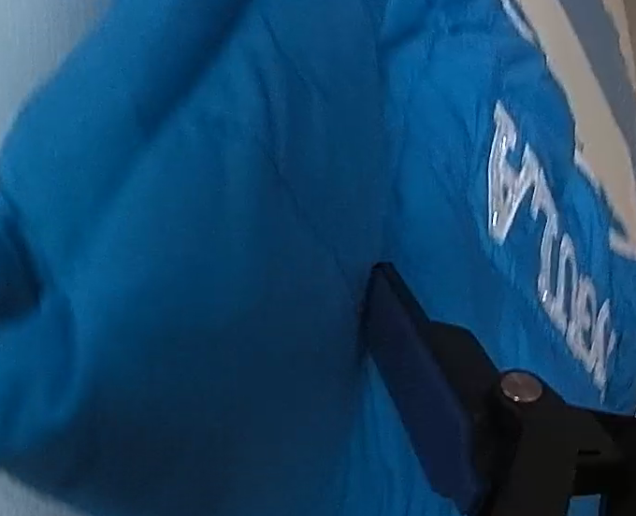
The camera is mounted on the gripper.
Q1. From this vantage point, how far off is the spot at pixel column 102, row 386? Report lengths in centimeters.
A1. approx. 8.0cm

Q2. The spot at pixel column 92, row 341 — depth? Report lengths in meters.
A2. approx. 0.078m

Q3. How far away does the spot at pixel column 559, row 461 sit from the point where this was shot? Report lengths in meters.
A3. approx. 0.070m

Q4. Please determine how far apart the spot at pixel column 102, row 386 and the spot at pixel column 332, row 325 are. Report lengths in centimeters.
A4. approx. 5.2cm

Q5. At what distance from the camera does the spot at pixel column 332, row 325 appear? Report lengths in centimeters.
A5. approx. 11.9cm

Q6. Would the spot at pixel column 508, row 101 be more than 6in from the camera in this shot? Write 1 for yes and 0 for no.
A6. 1

